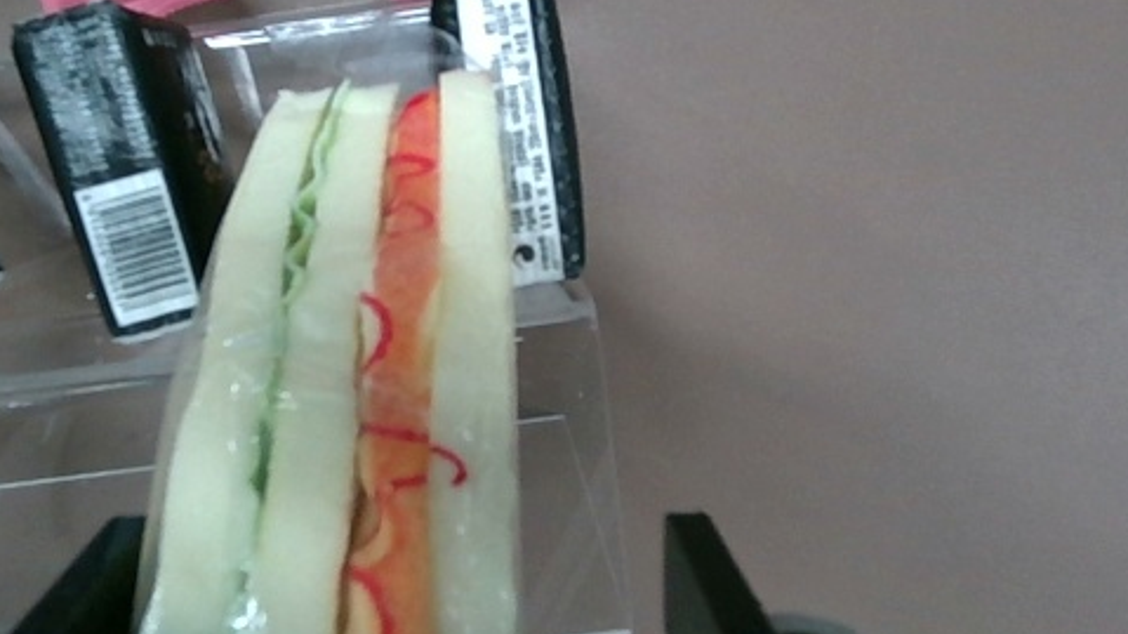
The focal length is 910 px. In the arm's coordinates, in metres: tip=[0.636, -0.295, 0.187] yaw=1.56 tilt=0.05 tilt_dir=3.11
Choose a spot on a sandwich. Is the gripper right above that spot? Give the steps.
Sandwich: pixel (349, 451)
Spot straight below the gripper: (419, 527)
Error right in the image ≈ -0.008 m
Error up in the image ≈ 0.020 m
Image right, in the arm's axes = (cos(yaw), sin(yaw)) = (cos(1.56), sin(1.56)) = (0.011, 1.000)
Image up, in the arm's axes = (-sin(yaw), cos(yaw)) = (-1.000, 0.011)
Move = error right · image right + error up · image up = -0.008 · (0.011, 1.000) + 0.020 · (-1.000, 0.011) = (-0.020, -0.008) m
Target = tip + move = (0.636, -0.295) + (-0.020, -0.008) = (0.616, -0.303) m
Length of the move = √((-0.020)² + (-0.008)²) = 0.022 m
Lined up (within 0.02 m)? 0.022 ≥ 0.02, so no
